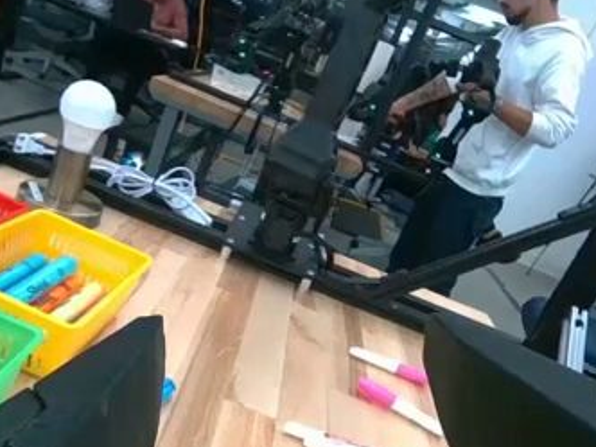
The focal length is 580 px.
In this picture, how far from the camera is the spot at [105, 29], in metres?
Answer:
4.03
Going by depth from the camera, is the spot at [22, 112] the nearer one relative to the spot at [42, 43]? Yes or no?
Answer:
yes
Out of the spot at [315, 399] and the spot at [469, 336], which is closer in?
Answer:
spot at [469, 336]
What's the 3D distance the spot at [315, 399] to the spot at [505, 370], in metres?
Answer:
0.44
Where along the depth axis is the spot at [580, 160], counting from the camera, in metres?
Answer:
4.46
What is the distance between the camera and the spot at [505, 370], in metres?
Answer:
0.08
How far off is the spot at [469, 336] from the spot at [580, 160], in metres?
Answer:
4.84
